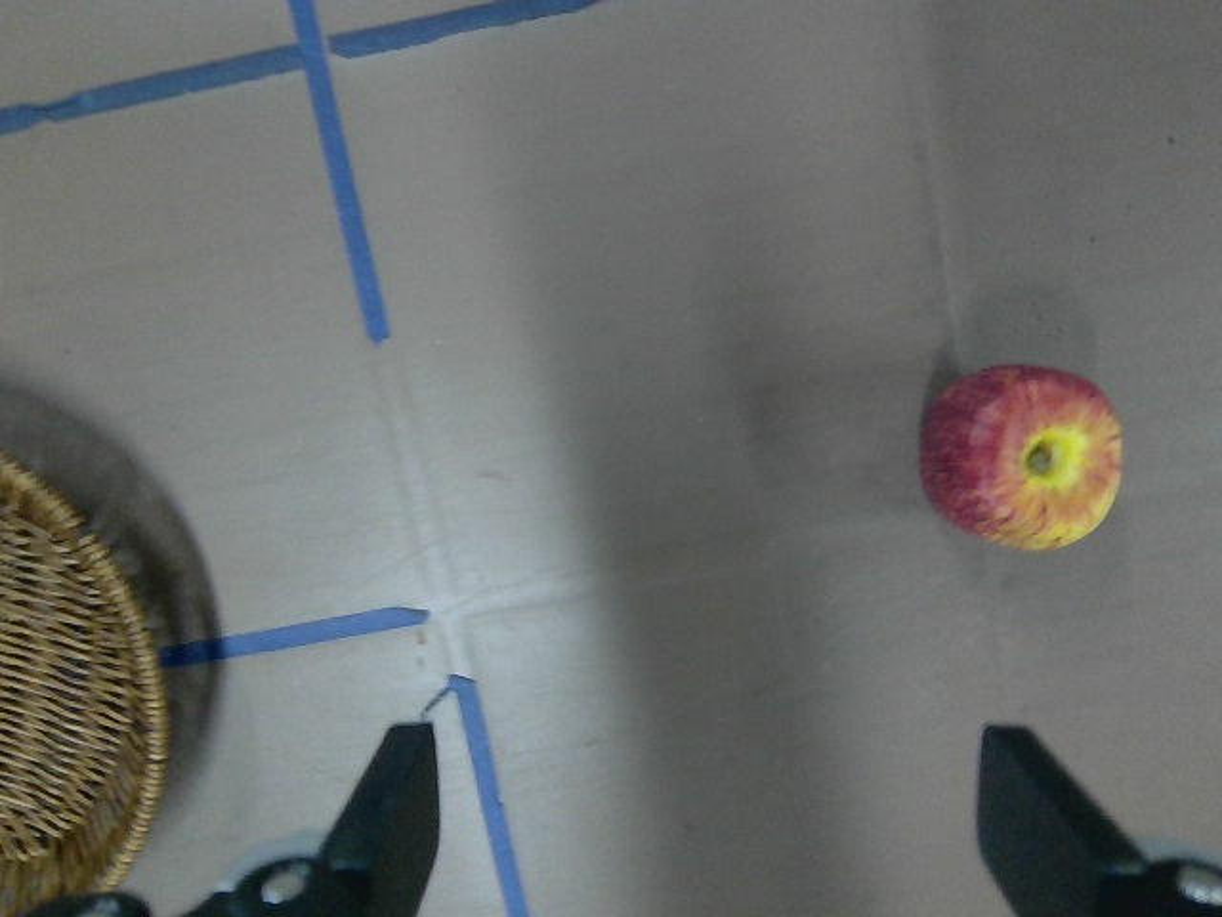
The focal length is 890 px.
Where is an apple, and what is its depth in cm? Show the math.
Pixel: (1020, 440)
Opposite edges: (1020, 365), (1020, 547)
Span in the image = 547 − 365 = 182 px
Real span ≈ 6.6 cm
Depth = focal length × real span / span in the image = 890 × 6.6 / 182 = 32.3 cm
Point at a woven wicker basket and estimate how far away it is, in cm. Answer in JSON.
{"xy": [83, 696], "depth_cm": 38.7}
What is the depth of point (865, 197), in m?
0.35
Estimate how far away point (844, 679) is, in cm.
39.0
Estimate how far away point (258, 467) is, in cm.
37.8
